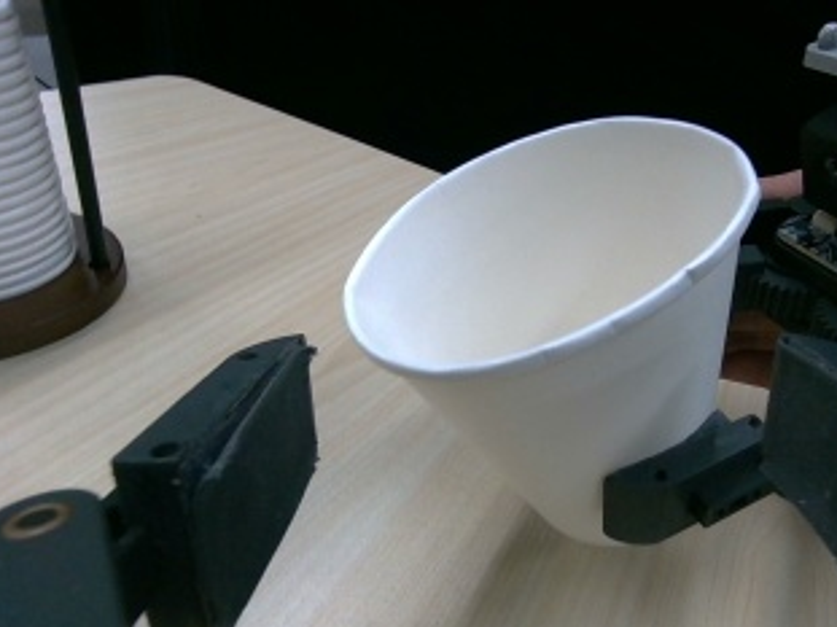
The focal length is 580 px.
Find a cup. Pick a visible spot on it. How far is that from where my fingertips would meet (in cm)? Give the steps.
Where the fingertips would meet: at (548, 356), depth: about 11.2 cm
Cup: at (539, 283), depth: about 16.0 cm
Forward = object depth - fingertip depth = 16.0 - 11.2 = 4.8 cm
Right of the fingertips: about 0.2 cm
Down from the fingertips: about -1.7 cm
Distance = sqrt(forward^2 + right^2 + down^2) = sqrt(4.8^2 + 0.2^2 + (-1.7)^2) = 5.1 cm
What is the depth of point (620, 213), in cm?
15.0
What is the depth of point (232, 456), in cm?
6.7
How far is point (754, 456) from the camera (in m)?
0.133
